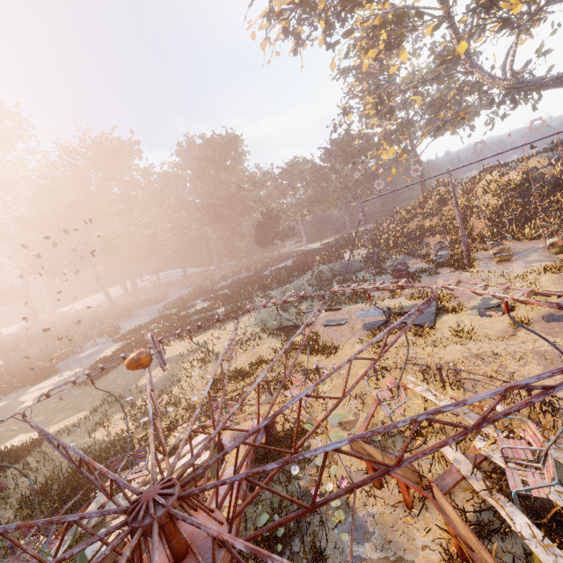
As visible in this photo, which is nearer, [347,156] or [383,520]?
[383,520]

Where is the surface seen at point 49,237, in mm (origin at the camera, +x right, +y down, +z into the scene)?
(-14565, -2791, 17688)

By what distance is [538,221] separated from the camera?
64.7ft

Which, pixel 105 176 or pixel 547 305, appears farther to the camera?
pixel 105 176

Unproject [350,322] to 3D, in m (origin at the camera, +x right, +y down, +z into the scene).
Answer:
(3.86, 2.28, 15.72)

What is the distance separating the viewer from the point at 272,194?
2427 inches

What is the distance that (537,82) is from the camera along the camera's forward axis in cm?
2170

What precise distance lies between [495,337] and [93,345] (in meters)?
35.6

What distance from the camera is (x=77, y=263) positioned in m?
47.4

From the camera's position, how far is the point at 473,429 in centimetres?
269

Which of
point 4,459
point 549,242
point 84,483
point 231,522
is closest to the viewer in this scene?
point 231,522

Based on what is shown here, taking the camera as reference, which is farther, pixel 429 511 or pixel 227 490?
pixel 429 511

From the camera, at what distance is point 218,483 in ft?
9.82

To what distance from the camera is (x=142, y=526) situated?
2838mm

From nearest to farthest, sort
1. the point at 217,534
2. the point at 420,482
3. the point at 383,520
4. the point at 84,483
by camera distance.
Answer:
the point at 217,534 < the point at 420,482 < the point at 383,520 < the point at 84,483

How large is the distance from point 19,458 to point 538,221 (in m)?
31.2

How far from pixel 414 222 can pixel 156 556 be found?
36335 mm

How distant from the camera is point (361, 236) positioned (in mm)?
41656

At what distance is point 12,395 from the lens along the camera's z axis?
21.3 meters

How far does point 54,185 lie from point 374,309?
193ft

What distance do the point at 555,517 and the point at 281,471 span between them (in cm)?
501

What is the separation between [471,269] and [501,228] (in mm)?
7759

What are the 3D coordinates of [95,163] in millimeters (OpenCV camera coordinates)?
(-37260, -23695, 56375)
